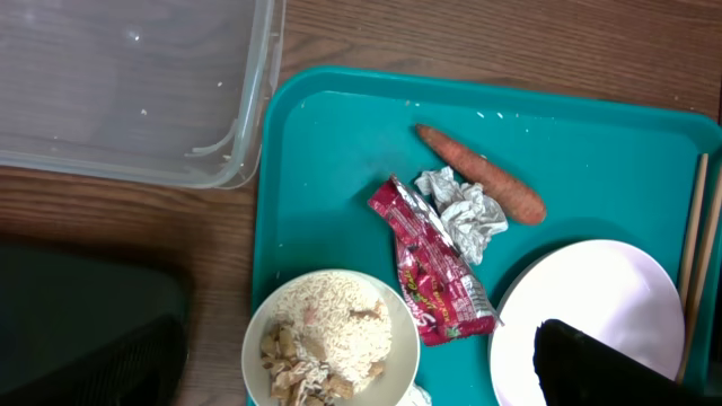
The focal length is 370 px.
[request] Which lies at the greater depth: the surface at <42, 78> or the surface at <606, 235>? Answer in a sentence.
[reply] I think the surface at <606, 235>.
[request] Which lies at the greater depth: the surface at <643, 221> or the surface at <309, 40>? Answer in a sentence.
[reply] I think the surface at <643, 221>.
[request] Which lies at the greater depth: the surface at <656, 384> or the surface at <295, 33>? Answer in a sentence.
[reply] I think the surface at <295, 33>.
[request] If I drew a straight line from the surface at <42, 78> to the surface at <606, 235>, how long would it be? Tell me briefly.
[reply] approx 46.4cm
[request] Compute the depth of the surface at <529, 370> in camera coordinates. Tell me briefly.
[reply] Roughly 31.6cm from the viewpoint.
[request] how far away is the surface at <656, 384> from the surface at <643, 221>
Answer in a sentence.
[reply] They're about 34.7cm apart.
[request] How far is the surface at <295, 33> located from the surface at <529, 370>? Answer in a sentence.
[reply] It's about 34.0cm.
